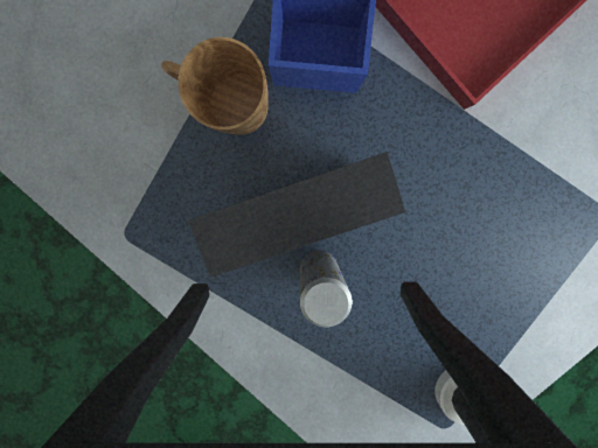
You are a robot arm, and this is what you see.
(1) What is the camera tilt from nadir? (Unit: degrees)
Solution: 8°
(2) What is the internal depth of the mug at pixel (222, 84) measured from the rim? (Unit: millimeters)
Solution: 86 mm
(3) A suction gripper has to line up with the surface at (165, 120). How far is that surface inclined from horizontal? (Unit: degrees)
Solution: 0°
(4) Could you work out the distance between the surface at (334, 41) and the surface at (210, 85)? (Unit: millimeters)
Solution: 168 mm
